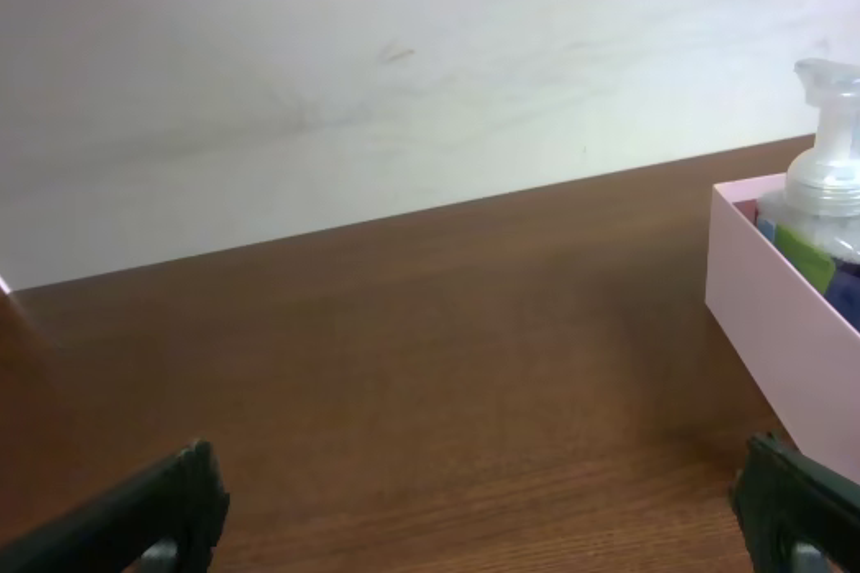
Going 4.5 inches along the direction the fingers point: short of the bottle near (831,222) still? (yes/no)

Yes.

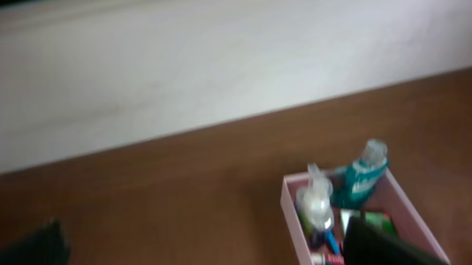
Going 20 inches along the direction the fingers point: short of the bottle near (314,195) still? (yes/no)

No.

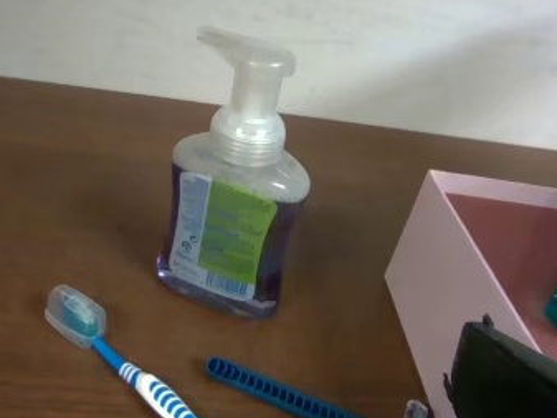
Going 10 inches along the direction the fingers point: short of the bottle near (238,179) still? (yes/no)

No.

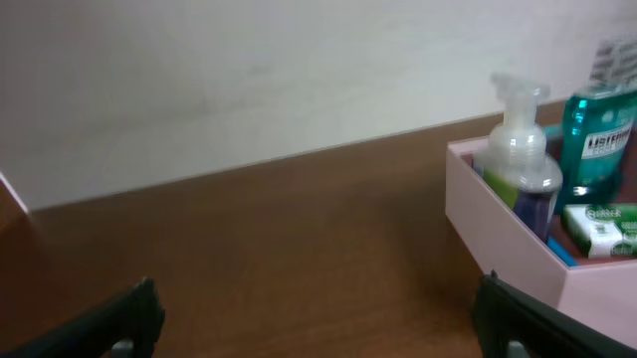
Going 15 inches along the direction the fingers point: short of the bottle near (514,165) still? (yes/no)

No.

